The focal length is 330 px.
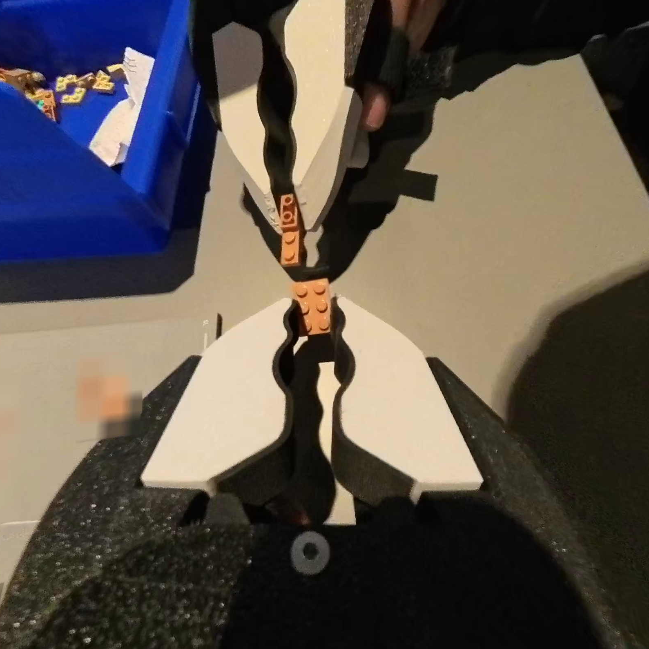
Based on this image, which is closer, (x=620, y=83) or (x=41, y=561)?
(x=41, y=561)

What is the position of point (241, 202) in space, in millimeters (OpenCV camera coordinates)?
(-54, -79, 212)

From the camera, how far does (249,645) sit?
0.040 meters

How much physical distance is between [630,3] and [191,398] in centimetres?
34.4

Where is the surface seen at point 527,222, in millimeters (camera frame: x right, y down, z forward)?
(116, -59, 193)

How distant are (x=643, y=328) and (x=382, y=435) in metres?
0.169

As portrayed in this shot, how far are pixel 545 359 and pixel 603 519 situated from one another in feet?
0.218

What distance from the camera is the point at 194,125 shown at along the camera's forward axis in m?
0.246

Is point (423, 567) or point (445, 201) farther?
point (445, 201)

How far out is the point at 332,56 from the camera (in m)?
0.127

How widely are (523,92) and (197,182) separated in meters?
0.236

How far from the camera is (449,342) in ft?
0.545

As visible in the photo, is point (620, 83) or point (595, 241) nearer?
point (595, 241)

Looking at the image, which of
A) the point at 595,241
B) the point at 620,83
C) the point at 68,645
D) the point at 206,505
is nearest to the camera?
the point at 68,645

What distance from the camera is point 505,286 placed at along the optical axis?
0.177m

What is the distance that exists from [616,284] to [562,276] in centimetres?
2.5

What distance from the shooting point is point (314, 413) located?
0.155 meters

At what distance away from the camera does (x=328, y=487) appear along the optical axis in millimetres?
142

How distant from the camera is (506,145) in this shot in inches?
8.58

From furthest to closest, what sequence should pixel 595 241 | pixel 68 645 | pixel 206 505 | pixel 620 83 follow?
1. pixel 620 83
2. pixel 595 241
3. pixel 206 505
4. pixel 68 645

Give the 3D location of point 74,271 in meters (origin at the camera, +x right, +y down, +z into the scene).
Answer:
(-0.153, -0.033, 0.197)

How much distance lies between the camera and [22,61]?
264 millimetres
